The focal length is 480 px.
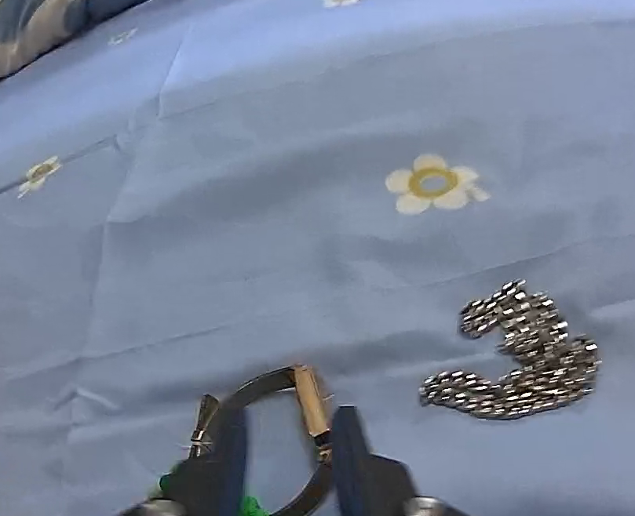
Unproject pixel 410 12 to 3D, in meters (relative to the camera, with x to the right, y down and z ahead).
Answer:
(0.085, -0.217, 0.383)

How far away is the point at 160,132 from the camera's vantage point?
0.343 meters

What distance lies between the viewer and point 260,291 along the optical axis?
218mm

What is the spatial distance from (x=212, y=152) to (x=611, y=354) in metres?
0.254

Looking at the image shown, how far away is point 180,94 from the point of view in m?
0.382

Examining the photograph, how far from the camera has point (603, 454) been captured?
130 mm

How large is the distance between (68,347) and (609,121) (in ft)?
1.068

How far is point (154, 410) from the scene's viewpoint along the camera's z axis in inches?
7.43

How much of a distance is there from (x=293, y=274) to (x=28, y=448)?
15.4 cm

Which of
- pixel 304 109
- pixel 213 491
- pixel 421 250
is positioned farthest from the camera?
pixel 304 109

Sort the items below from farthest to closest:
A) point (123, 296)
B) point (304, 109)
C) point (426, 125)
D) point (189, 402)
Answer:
point (304, 109), point (426, 125), point (123, 296), point (189, 402)

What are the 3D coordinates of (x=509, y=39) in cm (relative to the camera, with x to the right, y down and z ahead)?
(14.6, -16.6, 31.8)

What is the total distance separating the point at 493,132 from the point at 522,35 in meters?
0.135

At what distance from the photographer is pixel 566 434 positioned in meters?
0.140

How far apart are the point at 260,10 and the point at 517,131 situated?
35.0 cm

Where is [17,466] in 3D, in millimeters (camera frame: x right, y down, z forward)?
(-142, 98, 183)

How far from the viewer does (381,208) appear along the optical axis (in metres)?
0.233

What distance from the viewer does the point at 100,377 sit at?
20.7 centimetres

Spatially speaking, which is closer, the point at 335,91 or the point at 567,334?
the point at 567,334

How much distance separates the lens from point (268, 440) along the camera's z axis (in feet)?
0.555

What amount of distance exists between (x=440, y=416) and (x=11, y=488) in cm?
19.5

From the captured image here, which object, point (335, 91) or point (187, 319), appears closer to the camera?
point (187, 319)

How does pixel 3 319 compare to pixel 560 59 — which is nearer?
pixel 3 319
